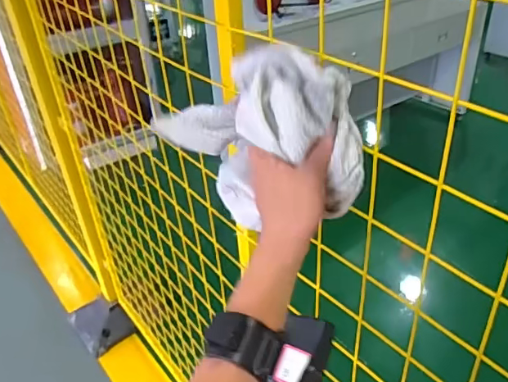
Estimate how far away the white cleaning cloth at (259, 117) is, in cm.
46.6
